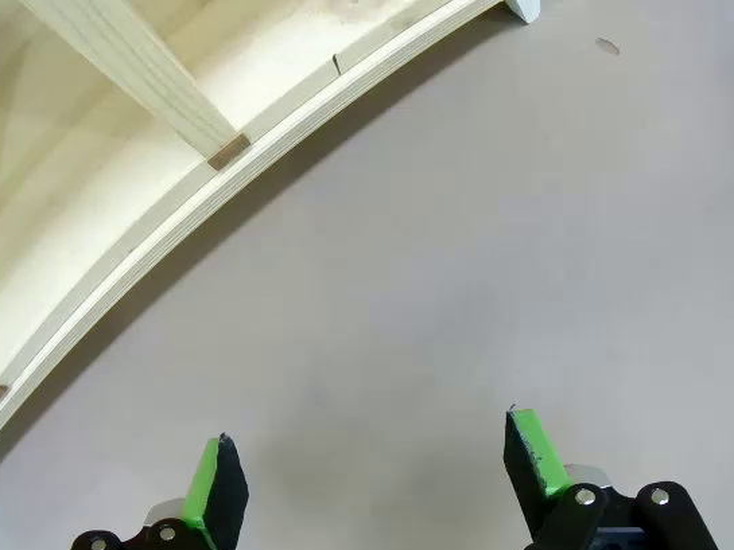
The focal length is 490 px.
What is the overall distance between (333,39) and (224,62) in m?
0.052

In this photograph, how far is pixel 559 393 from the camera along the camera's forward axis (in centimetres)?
22.9

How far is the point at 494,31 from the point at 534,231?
0.127m

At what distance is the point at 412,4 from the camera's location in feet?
0.651

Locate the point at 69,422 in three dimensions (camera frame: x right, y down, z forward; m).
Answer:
(-0.197, 0.096, 0.270)

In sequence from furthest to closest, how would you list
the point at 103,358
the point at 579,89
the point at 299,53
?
the point at 103,358 > the point at 579,89 > the point at 299,53

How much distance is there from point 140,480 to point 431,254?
8.59 inches

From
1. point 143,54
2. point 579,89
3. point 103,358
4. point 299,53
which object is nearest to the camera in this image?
point 143,54

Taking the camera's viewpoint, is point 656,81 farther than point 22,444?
No

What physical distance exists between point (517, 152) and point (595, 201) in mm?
50

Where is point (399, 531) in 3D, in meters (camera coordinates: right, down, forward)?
(0.016, 0.134, 0.231)

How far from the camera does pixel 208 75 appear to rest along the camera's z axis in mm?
207

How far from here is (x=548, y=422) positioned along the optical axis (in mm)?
228

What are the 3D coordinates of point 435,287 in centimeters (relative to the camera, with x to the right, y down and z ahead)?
(3.5, 0.6, 24.7)

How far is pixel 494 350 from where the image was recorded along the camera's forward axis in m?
0.237

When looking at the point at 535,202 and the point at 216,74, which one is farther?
the point at 535,202

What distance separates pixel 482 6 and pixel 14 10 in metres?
0.279

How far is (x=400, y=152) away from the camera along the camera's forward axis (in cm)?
26.0

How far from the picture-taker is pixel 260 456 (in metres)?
0.248

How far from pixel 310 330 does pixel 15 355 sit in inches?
6.40

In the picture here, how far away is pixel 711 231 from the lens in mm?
227

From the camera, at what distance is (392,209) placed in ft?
0.839

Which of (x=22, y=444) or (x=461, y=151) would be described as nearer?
(x=461, y=151)
